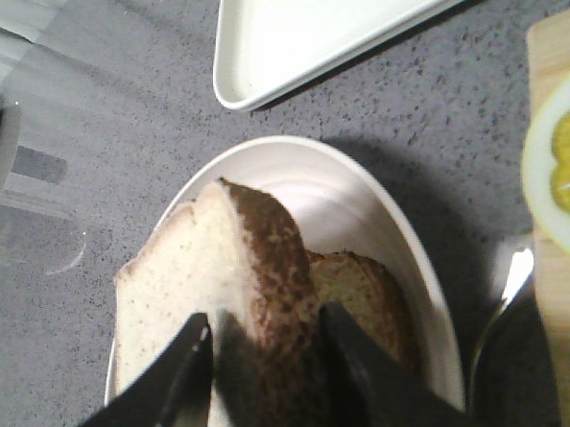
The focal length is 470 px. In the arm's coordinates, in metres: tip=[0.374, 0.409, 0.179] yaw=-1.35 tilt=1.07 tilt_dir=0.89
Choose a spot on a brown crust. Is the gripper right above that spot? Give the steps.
Brown crust: pixel (273, 284)
Spot straight below the gripper: (272, 344)
Gap right in the picture ≈ 0.012 m
Gap up in the picture ≈ 0.011 m
Picture right, in the arm's axes = (cos(yaw), sin(yaw)) = (cos(-1.35), sin(-1.35)) = (0.219, -0.976)
Picture up, in the arm's axes = (-sin(yaw), cos(yaw)) = (0.976, 0.219)
Move = gap right × picture right + gap up × picture up = 0.012 × (0.219, -0.976) + 0.011 × (0.976, 0.219) = (0.013, -0.009) m
New position = tip + move = (0.374, 0.409) + (0.013, -0.009) = (0.387, 0.400) m
Distance to move = √(0.013² + (-0.009)²) = 0.016 m
Lined up (within 0.02 m)? 0.016 < 0.02, so yes
